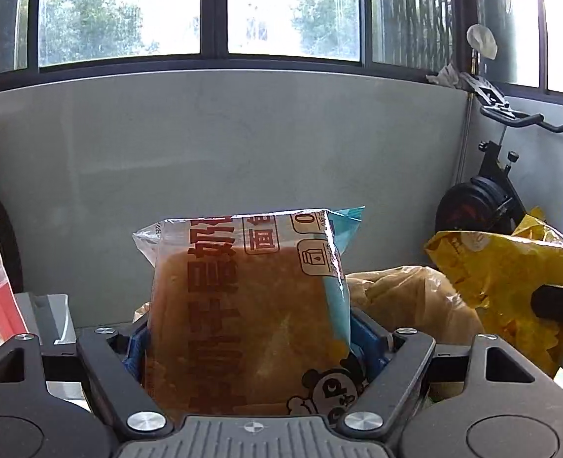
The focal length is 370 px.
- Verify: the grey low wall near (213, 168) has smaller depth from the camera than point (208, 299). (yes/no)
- No.
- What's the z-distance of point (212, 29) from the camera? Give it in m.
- 1.32 m.
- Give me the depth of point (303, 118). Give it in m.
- 1.45 m.
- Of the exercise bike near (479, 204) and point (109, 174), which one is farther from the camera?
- The exercise bike near (479, 204).
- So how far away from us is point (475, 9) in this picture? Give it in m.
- 1.67 m.
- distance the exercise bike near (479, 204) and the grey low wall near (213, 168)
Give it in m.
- 1.18 m.
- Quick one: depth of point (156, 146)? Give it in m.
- 1.26 m.
